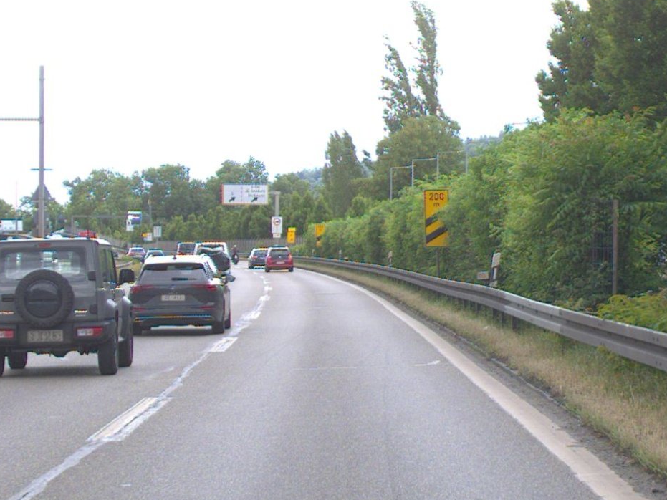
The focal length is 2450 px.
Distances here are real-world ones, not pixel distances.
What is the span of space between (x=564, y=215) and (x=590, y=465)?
54.0 feet

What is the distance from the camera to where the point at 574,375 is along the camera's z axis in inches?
956

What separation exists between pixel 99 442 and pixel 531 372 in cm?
974

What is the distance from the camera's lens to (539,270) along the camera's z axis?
36.2 metres

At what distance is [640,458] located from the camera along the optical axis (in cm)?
1678

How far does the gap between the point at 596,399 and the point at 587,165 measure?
11.6 meters

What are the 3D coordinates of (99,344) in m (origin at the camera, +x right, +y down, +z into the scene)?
(-2.76, 1.10, 28.97)

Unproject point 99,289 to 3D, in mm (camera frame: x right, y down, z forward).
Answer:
(-2773, 457, 29077)

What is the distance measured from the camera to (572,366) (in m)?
25.5

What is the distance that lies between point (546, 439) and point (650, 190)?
13.6m

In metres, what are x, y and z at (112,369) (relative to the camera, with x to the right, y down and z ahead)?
(-2.60, 1.40, 28.99)

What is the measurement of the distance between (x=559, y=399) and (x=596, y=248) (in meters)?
8.84

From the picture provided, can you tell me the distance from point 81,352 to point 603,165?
7.51m

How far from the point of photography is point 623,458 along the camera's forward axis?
17.0 metres

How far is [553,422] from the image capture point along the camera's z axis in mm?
20453

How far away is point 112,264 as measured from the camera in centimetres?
2917

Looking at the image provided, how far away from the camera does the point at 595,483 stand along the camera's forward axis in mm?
15296

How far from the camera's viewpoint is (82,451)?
18.3 m
